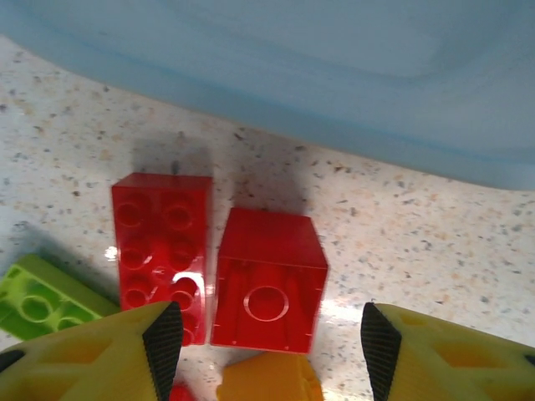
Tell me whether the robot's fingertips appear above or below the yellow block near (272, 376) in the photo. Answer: Above
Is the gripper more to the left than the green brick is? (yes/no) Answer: No
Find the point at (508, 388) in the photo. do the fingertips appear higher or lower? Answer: Higher
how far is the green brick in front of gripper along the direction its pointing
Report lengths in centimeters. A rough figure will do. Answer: 3cm
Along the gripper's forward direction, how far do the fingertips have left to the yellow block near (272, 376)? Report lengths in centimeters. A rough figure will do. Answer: 2cm
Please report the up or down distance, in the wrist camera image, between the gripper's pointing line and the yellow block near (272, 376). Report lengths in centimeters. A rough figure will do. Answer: Down by 6cm
